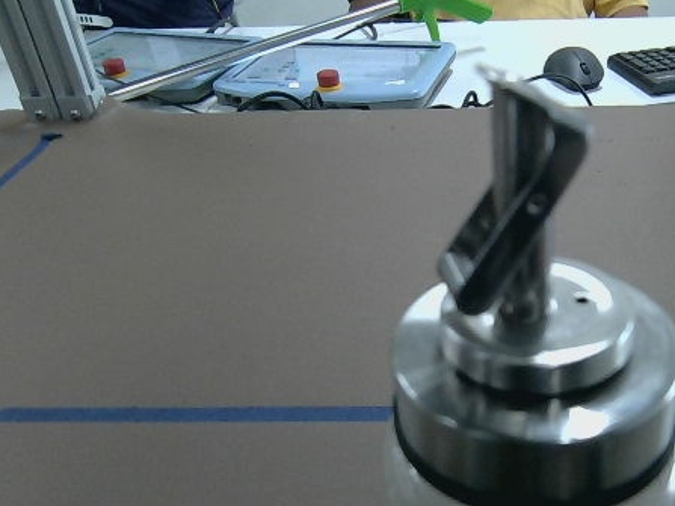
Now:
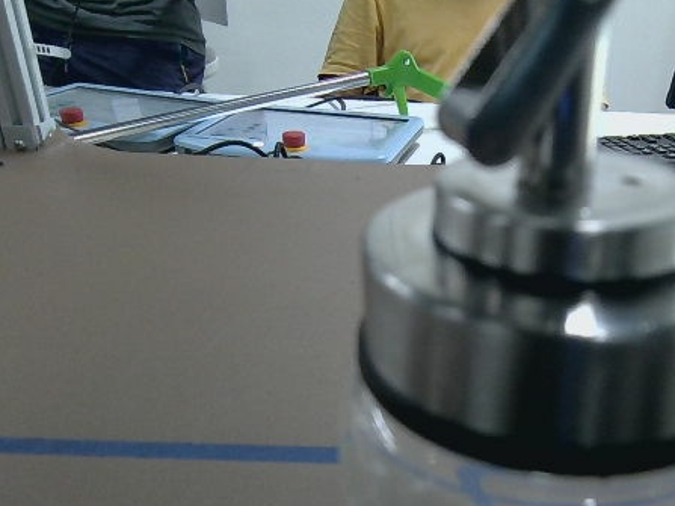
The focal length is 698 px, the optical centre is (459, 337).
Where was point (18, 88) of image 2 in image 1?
[68, 61]
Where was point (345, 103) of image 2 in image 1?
[376, 29]
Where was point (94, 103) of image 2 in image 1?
[133, 49]
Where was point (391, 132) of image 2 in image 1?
[424, 59]
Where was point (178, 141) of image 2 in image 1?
[217, 86]
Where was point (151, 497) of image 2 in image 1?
[235, 457]
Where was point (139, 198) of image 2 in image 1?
[191, 164]
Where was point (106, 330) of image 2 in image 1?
[178, 302]
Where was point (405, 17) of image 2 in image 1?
out of view
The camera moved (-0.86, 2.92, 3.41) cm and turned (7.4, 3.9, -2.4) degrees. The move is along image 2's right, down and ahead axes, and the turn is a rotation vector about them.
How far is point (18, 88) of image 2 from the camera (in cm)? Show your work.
In image 1: (68, 61)
Lens distortion: small
Corrected for the turn = (68, 61) rotated by (-7.4, -3.9, 2.4) degrees = (32, 135)
Disparity in y = 135 - 88 = 47 px
Pixels from centre = 135 - 337 = -202 px
Depth = (focal length × move down - pixels from centre × move ahead) / disparity = (698 × 2.92 - (-202) × 3.41) / 47 = (2038.16 - (-688.82)) / 47 = 2726.98 / 47 = 58.0 cm
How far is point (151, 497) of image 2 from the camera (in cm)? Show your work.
In image 1: (235, 457)
Lens distortion: small
Corrected for the turn = (235, 457) rotated by (-7.4, -3.9, 2.4) degrees = (166, 546)
Disparity in y = 546 - 497 = 49 px
Pixels from centre = 546 - 337 = 209 px
Depth = (focal length × move down - pixels from centre × move ahead) / disparity = (698 × 2.92 - 209 × 3.41) / 49 = (2038.16 - 712.69) / 49 = 1325.47 / 49 = 27.1 cm
